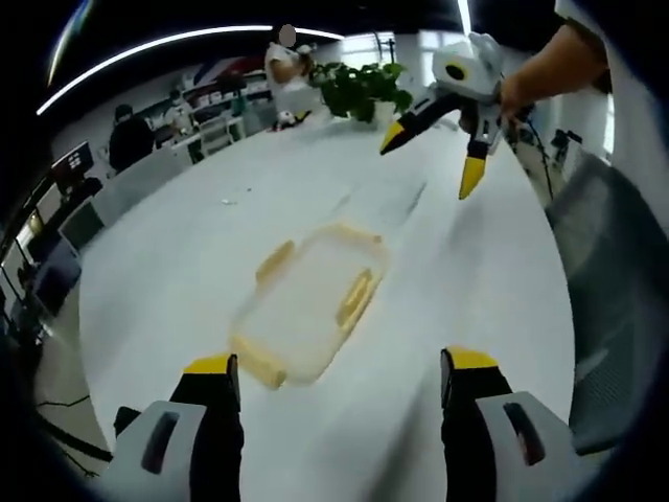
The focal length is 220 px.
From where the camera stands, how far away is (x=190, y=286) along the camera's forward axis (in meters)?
0.249

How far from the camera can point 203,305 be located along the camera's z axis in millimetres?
224

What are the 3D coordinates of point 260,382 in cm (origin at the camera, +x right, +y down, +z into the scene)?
(-6.8, 11.2, 15.9)

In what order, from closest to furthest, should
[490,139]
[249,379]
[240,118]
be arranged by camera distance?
[249,379], [490,139], [240,118]

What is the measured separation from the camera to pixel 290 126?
0.980 metres

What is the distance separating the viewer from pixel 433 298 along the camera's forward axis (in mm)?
206

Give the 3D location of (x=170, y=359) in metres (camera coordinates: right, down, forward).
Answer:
(-0.186, 0.118, 0.170)

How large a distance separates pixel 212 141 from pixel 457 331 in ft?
10.087

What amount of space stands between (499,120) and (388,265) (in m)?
0.226

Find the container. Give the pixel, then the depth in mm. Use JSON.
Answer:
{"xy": [310, 303], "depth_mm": 217}

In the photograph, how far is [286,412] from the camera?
0.457ft

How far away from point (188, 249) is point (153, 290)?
0.095 m

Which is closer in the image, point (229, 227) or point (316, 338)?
point (316, 338)

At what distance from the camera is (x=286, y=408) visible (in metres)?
0.142

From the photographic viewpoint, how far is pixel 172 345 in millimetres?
182

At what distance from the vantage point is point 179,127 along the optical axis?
264.5cm

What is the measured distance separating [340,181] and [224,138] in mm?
2820

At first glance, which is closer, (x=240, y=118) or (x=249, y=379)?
(x=249, y=379)

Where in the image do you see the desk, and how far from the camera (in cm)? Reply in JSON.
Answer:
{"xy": [188, 241], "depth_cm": 32.7}
